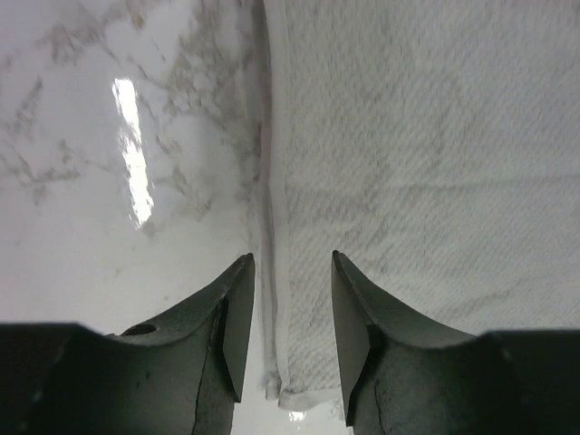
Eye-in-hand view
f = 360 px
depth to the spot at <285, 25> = 15.3 cm
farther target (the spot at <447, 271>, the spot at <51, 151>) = The spot at <447, 271>
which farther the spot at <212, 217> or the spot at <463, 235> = The spot at <463, 235>
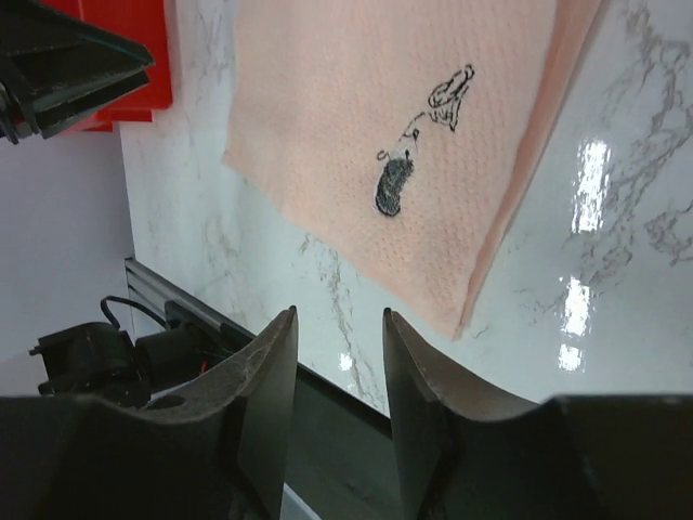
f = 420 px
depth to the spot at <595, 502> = 3.0 cm
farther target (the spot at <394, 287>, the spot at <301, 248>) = The spot at <301, 248>
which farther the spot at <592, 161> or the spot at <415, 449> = The spot at <592, 161>
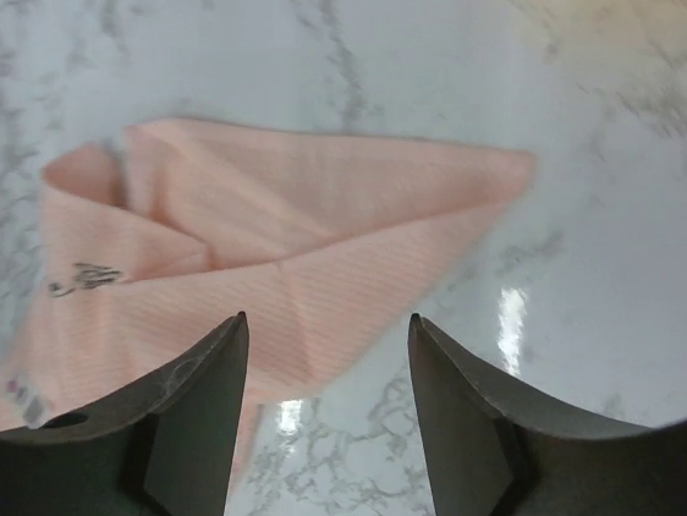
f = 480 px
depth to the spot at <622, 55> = 24.1 cm
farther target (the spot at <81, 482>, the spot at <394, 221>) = The spot at <394, 221>
